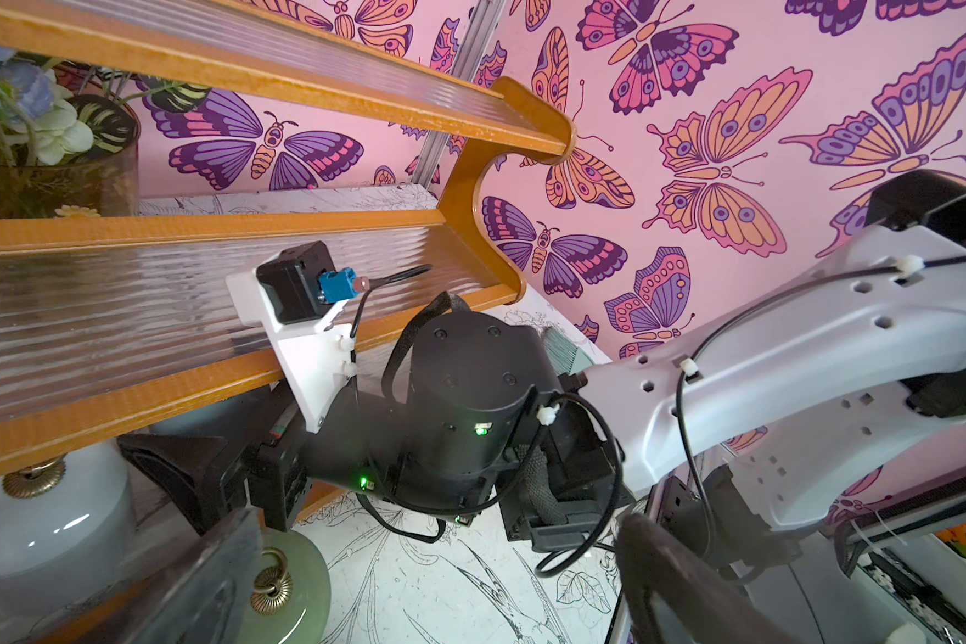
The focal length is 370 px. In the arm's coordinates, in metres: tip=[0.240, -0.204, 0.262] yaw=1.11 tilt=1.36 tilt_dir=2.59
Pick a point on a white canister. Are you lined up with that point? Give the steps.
White canister: pixel (34, 525)
Spot straight below the gripper: (346, 633)
Gap right in the image ≈ -0.146 m
Gap up in the image ≈ 0.037 m
Image right, in the arm's axes = (cos(yaw), sin(yaw)) = (cos(1.11), sin(1.11)) = (0.445, 0.896)
Image up, in the arm's axes = (-sin(yaw), cos(yaw)) = (-0.896, 0.445)
Move = gap right * image right + gap up * image up = -0.146 * (0.445, 0.896) + 0.037 * (-0.896, 0.445) = (-0.098, -0.114) m
Target = tip + move = (0.240, -0.204) + (-0.098, -0.114) = (0.142, -0.318) m
Length of the move = sqrt((-0.098)^2 + (-0.114)^2) = 0.150 m
Lined up (within 0.02 m)? 0.150 >= 0.02, so no
